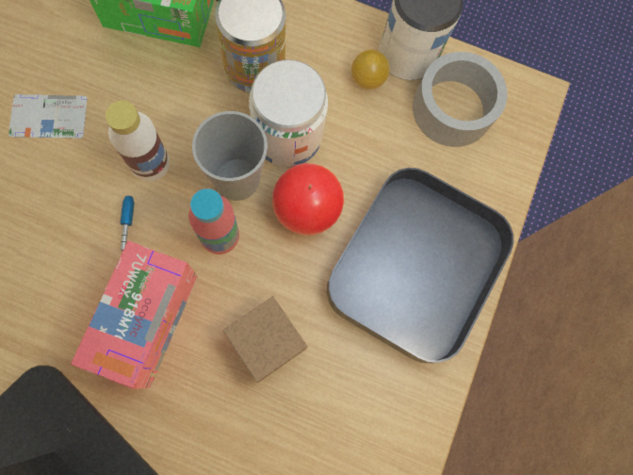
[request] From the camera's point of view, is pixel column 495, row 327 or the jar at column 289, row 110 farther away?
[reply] pixel column 495, row 327
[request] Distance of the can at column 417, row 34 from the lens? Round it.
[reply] approximately 0.62 metres
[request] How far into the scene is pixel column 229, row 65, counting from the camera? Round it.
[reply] approximately 0.65 metres
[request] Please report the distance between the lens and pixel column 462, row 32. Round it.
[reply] approximately 1.51 metres
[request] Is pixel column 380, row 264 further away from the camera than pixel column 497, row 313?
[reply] no
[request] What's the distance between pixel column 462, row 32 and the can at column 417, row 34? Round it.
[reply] approximately 0.98 metres
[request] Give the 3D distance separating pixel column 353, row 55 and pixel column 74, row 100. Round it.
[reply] approximately 0.34 metres
